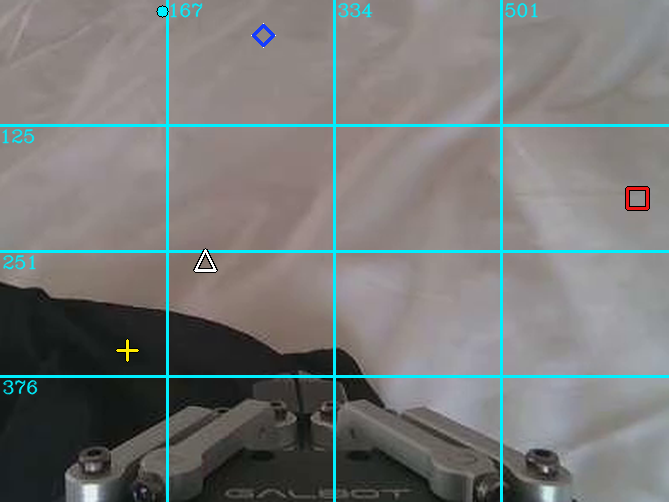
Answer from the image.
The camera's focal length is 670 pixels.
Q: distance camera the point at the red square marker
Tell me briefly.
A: 334 millimetres or so.
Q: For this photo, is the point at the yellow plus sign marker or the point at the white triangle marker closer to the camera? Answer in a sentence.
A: I'd say the point at the yellow plus sign marker.
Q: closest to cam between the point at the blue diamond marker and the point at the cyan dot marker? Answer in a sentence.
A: I'd say the point at the blue diamond marker.
